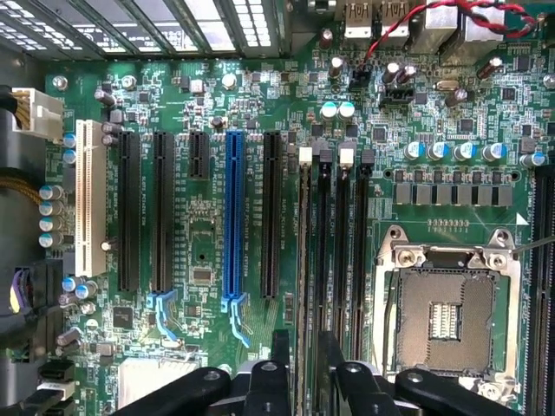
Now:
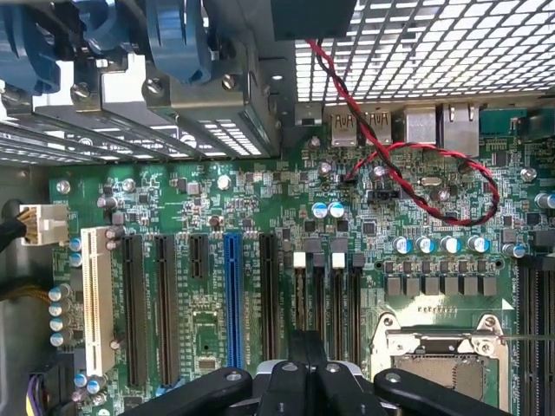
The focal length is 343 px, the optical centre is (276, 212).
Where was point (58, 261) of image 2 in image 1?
[51, 161]
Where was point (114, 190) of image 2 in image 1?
[113, 87]
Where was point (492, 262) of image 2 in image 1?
[508, 173]
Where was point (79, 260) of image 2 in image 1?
[73, 157]
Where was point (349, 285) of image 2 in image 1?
[356, 191]
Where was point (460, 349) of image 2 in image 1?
[469, 265]
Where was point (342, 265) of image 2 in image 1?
[351, 163]
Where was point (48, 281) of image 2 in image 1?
[39, 180]
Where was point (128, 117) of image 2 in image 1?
out of view
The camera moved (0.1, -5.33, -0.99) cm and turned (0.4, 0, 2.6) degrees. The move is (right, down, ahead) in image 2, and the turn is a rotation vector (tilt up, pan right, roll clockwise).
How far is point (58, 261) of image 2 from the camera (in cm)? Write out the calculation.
Match in image 1: (51, 161)
Lens distortion: small
Without the rotation = (51, 161) rotated by (-0.4, 0, -2.6) degrees = (49, 174)
Parallax in y = 174 - 261 = -87 px
Pixels from centre = 174 - 212 = -38 px
Depth = (focal length · move down - pixels from centre · move ahead) / parallax = (343 · (-5.33) - (-38) · (-0.99)) / (-87) = (-1828.19 - 37.62) / (-87) = -1865.81 / (-87) = 21.4 cm
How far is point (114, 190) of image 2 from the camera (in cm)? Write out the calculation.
Match in image 1: (113, 87)
Lens distortion: small
Without the rotation = (113, 87) rotated by (-0.4, 0, -2.6) degrees = (108, 97)
Parallax in y = 97 - 190 = -93 px
Pixels from centre = 97 - 212 = -115 px
Depth = (focal length · move down - pixels from centre · move ahead) / parallax = (343 · (-5.33) - (-115) · (-0.99)) / (-93) = (-1828.19 - 113.85) / (-93) = -1942.04 / (-93) = 20.9 cm
